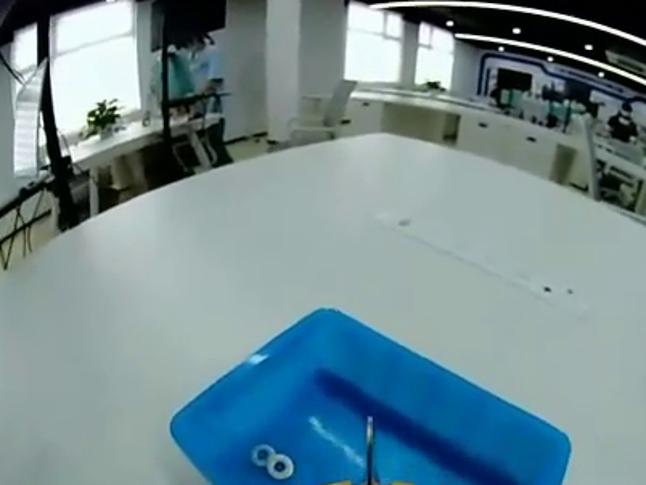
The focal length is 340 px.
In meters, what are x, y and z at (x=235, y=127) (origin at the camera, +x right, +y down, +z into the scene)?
(-1.236, -1.644, 4.490)

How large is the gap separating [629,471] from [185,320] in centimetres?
38.4

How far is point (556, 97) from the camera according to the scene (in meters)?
4.029

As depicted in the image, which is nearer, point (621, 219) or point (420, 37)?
point (621, 219)

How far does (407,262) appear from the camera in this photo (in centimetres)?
35.9

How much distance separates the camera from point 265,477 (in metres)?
0.155

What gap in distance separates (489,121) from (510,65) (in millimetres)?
4057

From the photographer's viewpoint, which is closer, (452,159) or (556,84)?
(452,159)

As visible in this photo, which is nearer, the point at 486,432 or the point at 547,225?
the point at 486,432

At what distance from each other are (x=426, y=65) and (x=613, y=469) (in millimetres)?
6610

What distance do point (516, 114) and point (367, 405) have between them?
17.947ft

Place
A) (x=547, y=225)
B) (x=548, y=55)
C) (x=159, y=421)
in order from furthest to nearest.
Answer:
(x=548, y=55) > (x=547, y=225) > (x=159, y=421)

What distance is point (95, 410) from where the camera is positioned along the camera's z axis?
0.196 m

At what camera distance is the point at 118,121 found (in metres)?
2.457

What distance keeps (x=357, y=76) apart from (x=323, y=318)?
18.130 feet

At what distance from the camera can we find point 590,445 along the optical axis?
0.486ft

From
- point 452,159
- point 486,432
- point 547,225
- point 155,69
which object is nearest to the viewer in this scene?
point 486,432

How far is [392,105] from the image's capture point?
116.45 inches

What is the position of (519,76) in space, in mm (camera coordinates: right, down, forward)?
(2764, -2714, 4089)

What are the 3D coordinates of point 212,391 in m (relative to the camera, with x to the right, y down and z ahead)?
(-0.058, 0.072, 0.155)

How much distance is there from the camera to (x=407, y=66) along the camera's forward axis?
543.1cm

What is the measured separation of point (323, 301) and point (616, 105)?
5.476 meters

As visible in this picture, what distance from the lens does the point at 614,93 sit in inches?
127.80
